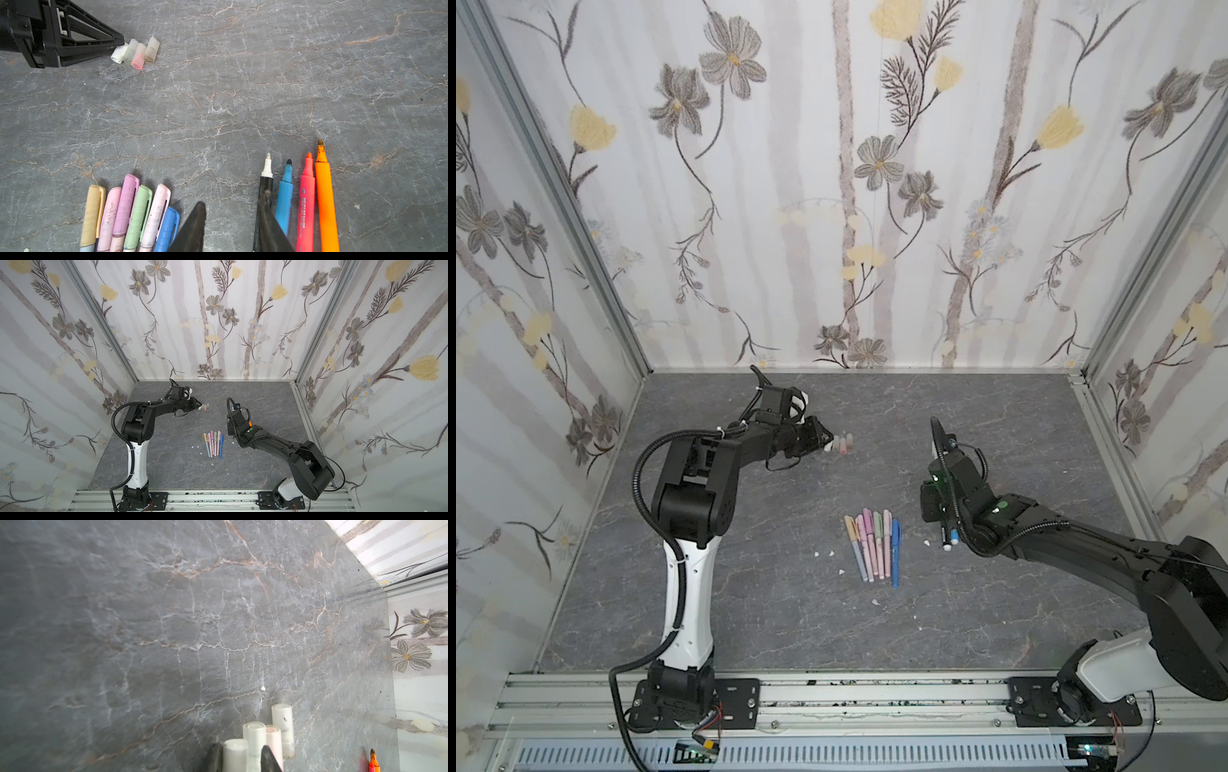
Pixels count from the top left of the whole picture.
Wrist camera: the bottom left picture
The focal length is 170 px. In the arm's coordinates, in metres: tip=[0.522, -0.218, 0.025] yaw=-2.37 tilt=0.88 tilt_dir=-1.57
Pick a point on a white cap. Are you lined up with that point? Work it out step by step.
White cap: at (235, 767)
Going straight down, the gripper lands at: (237, 753)
Error right in the image ≈ -0.001 m
Error up in the image ≈ -0.007 m
Image right, in the arm's axes = (cos(yaw), sin(yaw)) = (cos(-2.37), sin(-2.37)) = (-0.717, -0.697)
Image up, in the arm's axes = (-sin(yaw), cos(yaw)) = (0.697, -0.717)
Move = error right · image right + error up · image up = -0.001 · (-0.717, -0.697) + (-0.007) · (0.697, -0.717) = (-0.004, 0.006) m
Goal = tip + move = (0.522, -0.218) + (-0.004, 0.006) = (0.518, -0.212) m
Length of the move = √((-0.004)² + 0.006²) = 0.007 m
Lined up (within 0.02 m)? 0.007 < 0.02, so yes
